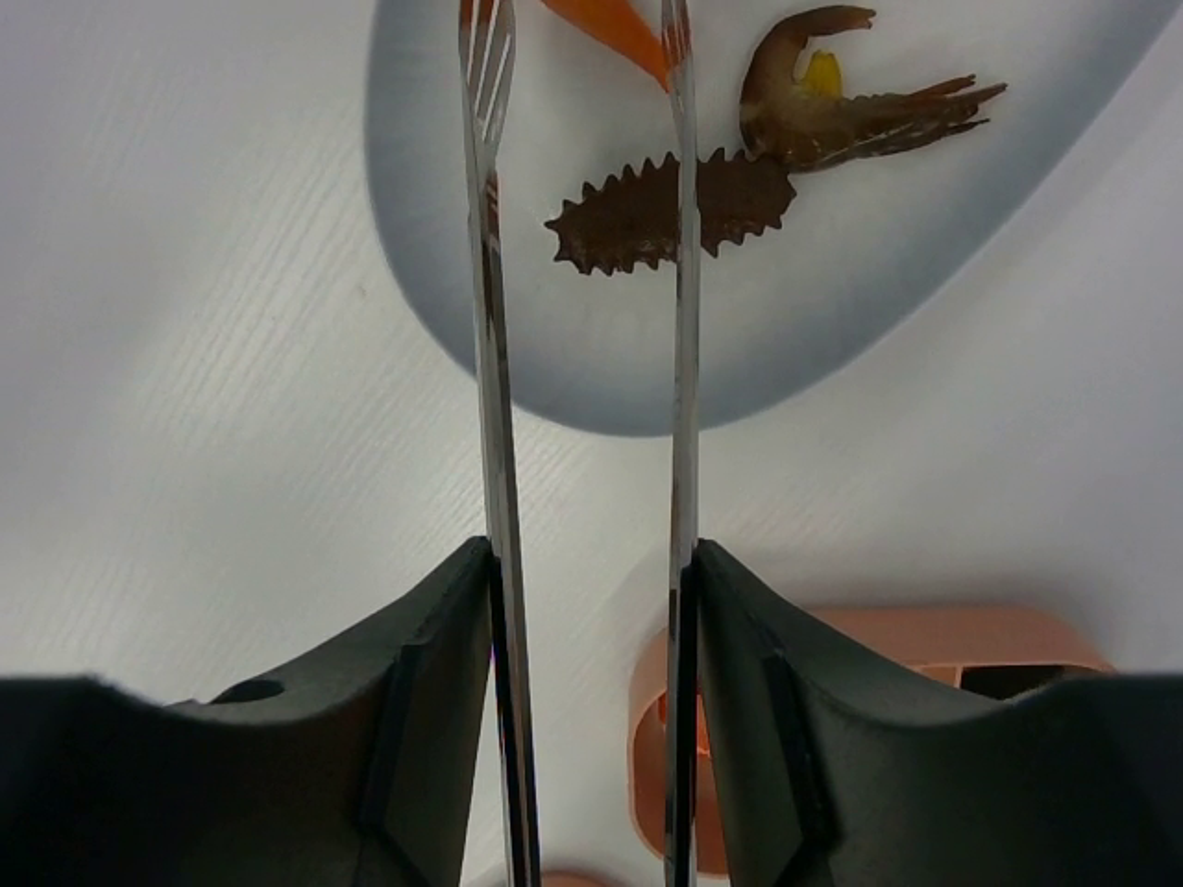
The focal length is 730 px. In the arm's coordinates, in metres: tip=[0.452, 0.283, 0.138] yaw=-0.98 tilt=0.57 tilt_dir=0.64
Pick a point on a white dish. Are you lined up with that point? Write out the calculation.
White dish: at (873, 235)
Going straight down, the gripper lands at: (603, 428)
Gap right in the image ≈ 0.087 m
Gap up in the image ≈ 0.060 m
Image right, in the arm's axes = (cos(yaw), sin(yaw)) = (cos(-0.98), sin(-0.98)) = (0.557, -0.830)
Image up, in the arm's axes = (-sin(yaw), cos(yaw)) = (0.830, 0.557)
Move = gap right × image right + gap up × image up = 0.087 × (0.557, -0.830) + 0.060 × (0.830, 0.557) = (0.098, -0.039) m
New position = tip + move = (0.452, 0.283) + (0.098, -0.039) = (0.550, 0.244) m
Length of the move = √(0.098² + (-0.039)²) = 0.105 m
Lined up (within 0.02 m)? 0.105 ≥ 0.02, so no
